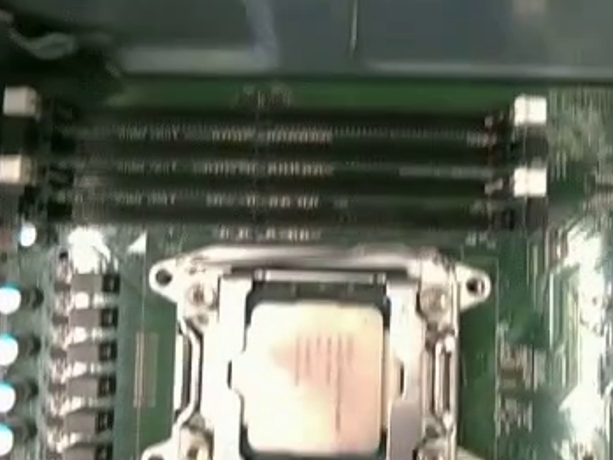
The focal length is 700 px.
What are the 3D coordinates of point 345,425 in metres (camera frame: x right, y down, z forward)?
(0.011, 0.056, 0.198)

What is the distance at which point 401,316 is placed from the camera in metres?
0.20

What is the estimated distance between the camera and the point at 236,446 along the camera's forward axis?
0.657ft

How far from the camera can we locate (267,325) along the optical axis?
0.20 m

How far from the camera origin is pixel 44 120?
0.690 ft

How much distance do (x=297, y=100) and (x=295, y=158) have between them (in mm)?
18

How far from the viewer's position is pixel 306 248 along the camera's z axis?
0.691 ft

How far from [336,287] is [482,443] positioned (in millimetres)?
64

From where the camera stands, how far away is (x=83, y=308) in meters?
0.21

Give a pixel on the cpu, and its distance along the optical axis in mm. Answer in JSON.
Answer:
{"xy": [315, 383], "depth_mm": 200}

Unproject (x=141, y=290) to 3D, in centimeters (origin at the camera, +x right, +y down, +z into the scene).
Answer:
(-5.0, 1.9, 21.3)

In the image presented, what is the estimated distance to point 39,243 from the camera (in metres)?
0.21

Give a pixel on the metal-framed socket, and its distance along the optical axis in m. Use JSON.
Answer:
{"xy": [192, 413], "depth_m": 0.204}

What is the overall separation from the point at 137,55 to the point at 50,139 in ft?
0.12

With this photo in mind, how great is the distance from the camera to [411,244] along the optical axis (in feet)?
0.69

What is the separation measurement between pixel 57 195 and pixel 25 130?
0.02 meters
